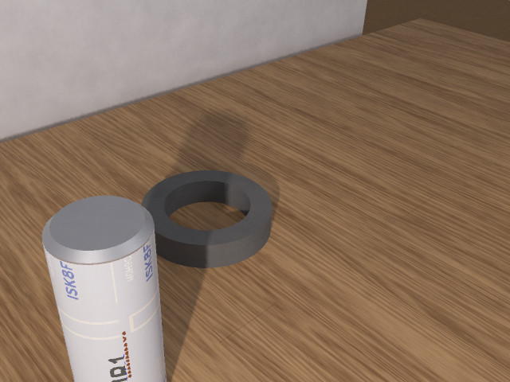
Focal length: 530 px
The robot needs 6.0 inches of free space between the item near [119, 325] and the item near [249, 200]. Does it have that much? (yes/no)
No.

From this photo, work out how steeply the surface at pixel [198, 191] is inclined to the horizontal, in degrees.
90

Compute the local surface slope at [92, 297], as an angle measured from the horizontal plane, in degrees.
90

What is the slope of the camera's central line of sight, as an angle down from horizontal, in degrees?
33

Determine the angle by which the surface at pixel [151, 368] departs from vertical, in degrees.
0

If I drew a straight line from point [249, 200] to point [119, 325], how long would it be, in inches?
8.9

